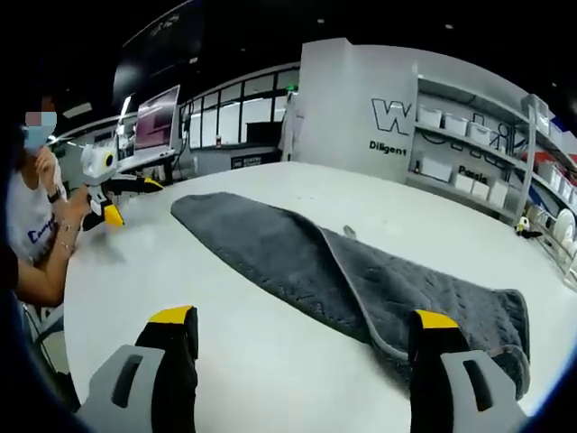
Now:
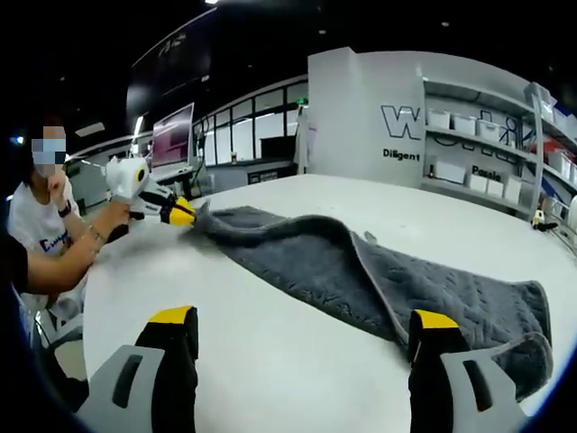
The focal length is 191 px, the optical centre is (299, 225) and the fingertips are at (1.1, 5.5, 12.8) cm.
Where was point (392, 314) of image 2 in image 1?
[366, 316]
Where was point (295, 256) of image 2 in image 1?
[270, 250]
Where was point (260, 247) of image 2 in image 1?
[235, 238]
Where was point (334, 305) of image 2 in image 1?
[308, 303]
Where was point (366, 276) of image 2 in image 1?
[341, 275]
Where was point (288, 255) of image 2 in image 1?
[264, 248]
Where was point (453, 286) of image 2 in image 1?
[431, 289]
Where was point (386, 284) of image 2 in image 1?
[362, 284]
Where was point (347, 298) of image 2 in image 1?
[321, 296]
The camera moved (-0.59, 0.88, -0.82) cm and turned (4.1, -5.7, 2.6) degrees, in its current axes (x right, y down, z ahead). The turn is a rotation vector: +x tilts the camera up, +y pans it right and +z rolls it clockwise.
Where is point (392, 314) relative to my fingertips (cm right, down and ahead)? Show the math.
In image 1: (366, 316)
Lens distortion: too large to triangulate
Depth by eye ≈ 15.3 cm
Right of the camera ≈ 9.0 cm
Down from the camera ≈ 8.6 cm
From the fingertips = (right, down, depth) - fingertips = (9.0, 8.6, 15.3) - (1.1, 5.5, 12.8) = (7.9, 3.1, 2.5) cm
Between the fingers? no
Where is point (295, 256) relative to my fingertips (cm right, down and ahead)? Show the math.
In image 1: (270, 250)
Lens distortion: small
Corrected for the turn = (270, 250) rotated by (-4.1, 5.7, -2.6) degrees = (290, 265)
Parallax in y = 265 - 256 = 9 px, too small to triangulate
Depth by eye ≈ 28.1 cm
Right of the camera = (x - centre x) × depth / focal length = (295 - 299) × 28.1 / 191 = -0.6 cm
Down from the camera = (y - centre y) × depth / focal length = (256 - 225) × 28.1 / 191 = 4.6 cm
From the fingertips = (right, down, depth) - fingertips = (-0.6, 4.6, 28.1) - (1.1, 5.5, 12.8) = (-1.7, -0.9, 15.3) cm
Between the fingers? no
